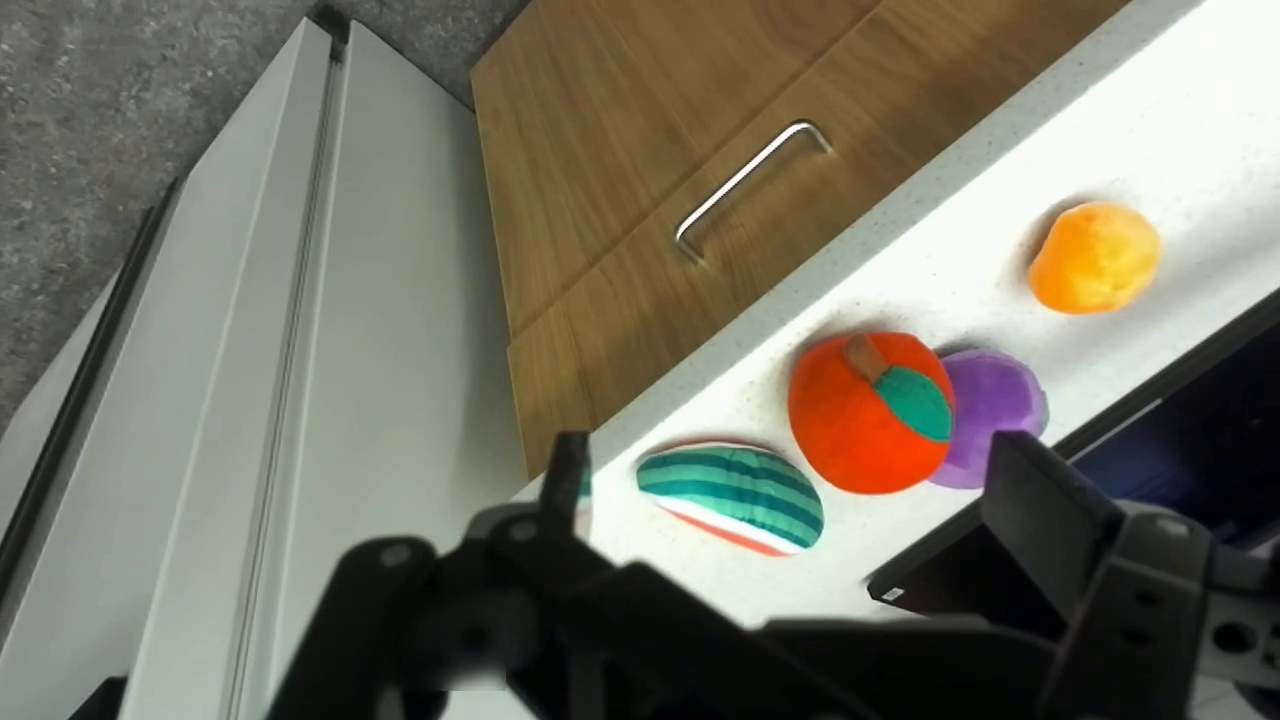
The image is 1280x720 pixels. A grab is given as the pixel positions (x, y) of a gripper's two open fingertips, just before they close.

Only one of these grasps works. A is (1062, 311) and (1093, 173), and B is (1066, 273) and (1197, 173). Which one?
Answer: A

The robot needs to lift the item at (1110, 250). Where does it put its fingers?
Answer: [[1022, 315], [1137, 176]]

